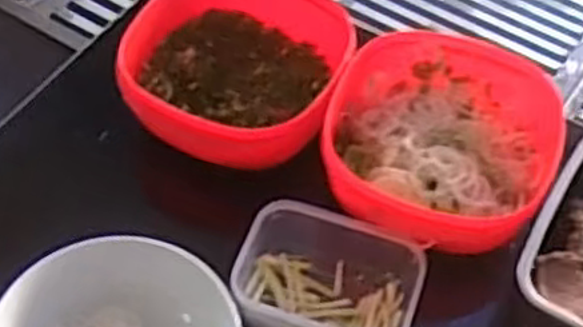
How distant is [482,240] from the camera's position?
779mm

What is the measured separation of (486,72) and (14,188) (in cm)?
49.0

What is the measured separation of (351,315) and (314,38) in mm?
333

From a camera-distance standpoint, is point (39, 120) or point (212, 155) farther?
point (39, 120)

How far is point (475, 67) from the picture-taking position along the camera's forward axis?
900 millimetres

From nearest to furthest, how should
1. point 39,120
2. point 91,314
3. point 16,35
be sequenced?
point 91,314, point 39,120, point 16,35

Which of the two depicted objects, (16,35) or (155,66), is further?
(16,35)

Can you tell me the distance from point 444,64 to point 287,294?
290 mm

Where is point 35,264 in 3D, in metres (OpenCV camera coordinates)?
(-0.205, 0.081, 0.718)

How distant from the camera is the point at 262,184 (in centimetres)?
90.4

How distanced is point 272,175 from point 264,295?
0.15 metres

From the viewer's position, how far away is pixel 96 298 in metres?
0.76

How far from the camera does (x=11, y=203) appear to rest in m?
0.91

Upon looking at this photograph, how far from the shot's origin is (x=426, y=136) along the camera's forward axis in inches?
34.25

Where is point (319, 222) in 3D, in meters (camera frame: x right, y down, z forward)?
(0.025, 0.053, 0.810)

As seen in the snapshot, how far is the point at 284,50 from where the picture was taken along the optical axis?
3.201ft

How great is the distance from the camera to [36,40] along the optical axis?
78.76 inches

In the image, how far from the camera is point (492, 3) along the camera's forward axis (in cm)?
225.4

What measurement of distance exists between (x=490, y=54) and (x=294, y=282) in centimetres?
30.1

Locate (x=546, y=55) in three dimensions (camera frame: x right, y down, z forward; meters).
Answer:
(0.577, -0.245, 2.064)

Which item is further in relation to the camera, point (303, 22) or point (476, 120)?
point (303, 22)

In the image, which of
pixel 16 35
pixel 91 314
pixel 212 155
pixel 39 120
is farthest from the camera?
pixel 16 35

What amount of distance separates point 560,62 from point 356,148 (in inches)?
52.70
